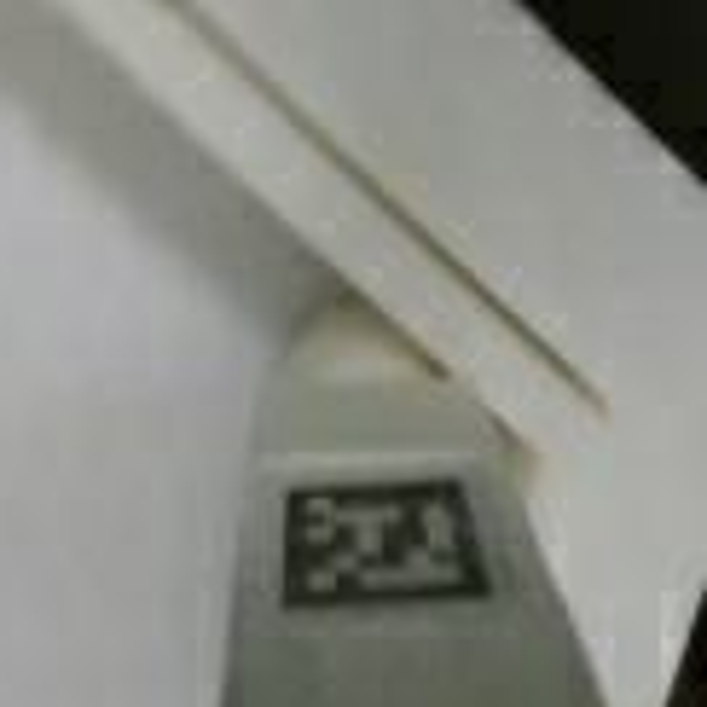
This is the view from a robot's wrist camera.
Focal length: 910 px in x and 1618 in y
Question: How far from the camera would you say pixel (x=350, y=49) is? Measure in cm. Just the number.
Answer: 11.7

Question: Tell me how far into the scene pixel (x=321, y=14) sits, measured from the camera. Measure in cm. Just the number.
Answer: 11.6

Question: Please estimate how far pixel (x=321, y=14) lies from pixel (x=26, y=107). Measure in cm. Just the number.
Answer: 5.3

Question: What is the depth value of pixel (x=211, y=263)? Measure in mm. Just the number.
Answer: 145

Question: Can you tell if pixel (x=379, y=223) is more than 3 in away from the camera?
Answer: Yes

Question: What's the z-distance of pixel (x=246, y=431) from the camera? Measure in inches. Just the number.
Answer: 5.8

